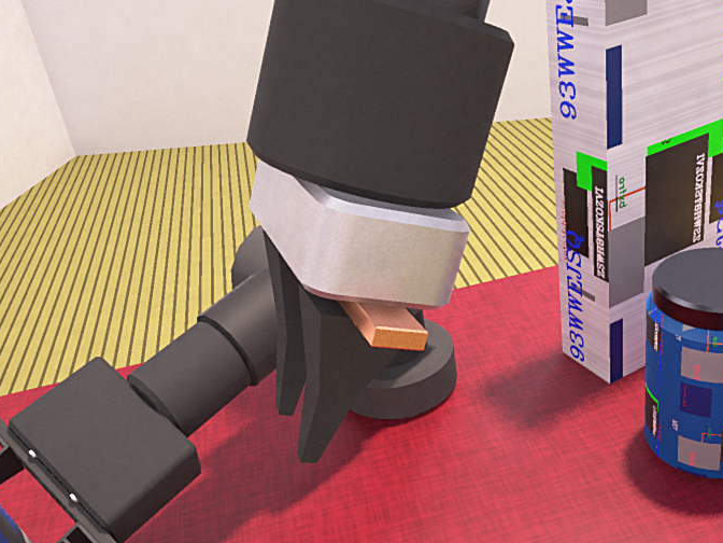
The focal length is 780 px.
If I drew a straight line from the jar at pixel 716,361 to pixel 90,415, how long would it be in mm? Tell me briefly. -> About 334 millimetres.
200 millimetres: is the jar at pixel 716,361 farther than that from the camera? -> yes
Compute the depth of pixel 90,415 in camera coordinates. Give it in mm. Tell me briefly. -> Close to 418 millimetres.
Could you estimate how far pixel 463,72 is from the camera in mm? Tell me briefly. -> Approximately 215 millimetres.
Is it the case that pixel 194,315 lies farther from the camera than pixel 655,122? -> yes
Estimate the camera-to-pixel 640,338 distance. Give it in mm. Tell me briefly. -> That's 546 millimetres.
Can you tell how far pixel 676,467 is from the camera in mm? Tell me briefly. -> It's about 461 millimetres away.
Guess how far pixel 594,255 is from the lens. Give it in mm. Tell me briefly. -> I'd say 514 millimetres.
